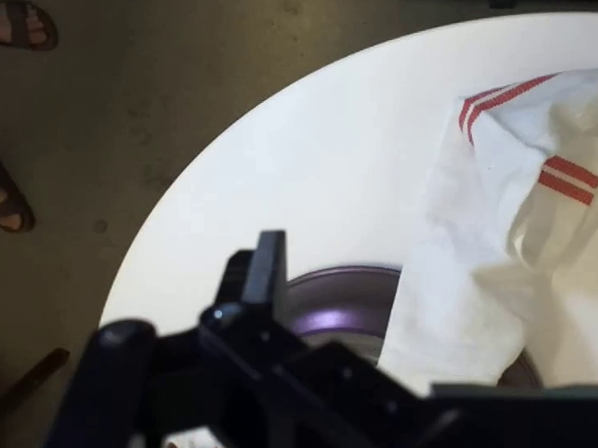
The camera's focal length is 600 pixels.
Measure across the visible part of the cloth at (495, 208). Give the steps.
Real size ≈ 12.7 cm
Edge pixels: (429, 175), (572, 248)
Apparent size = √((572 - 429)² + (248 - 175)²) = 161 px
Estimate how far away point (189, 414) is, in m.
0.114
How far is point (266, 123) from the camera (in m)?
0.559
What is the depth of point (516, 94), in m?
0.465
